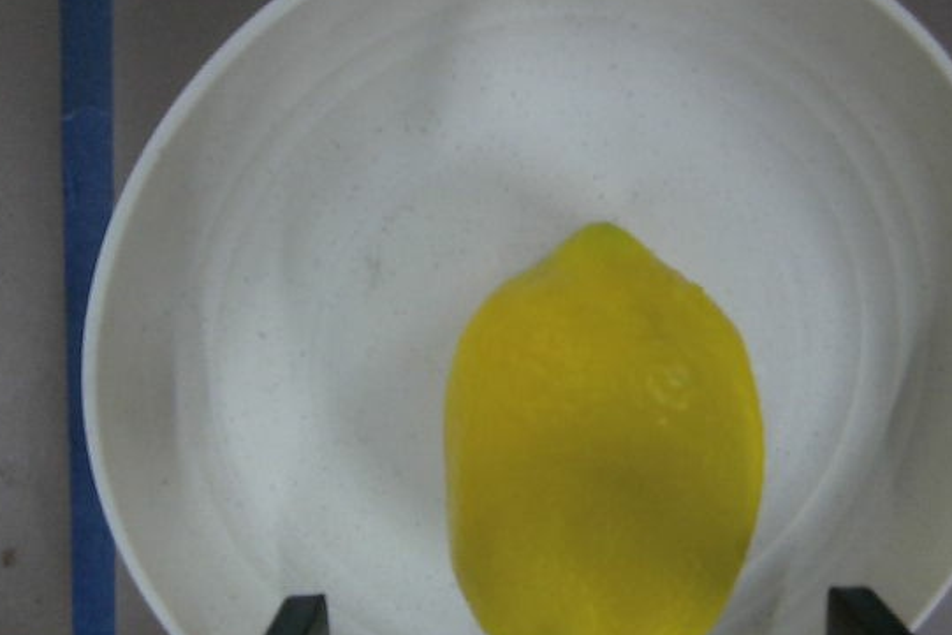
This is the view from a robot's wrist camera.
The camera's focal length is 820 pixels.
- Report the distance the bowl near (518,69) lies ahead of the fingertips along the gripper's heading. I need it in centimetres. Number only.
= 2.2
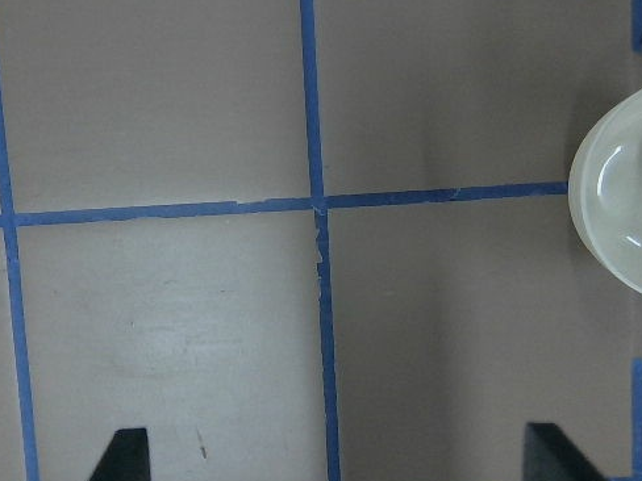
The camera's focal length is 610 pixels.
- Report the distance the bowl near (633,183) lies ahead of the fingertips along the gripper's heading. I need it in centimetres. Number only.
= 30.8
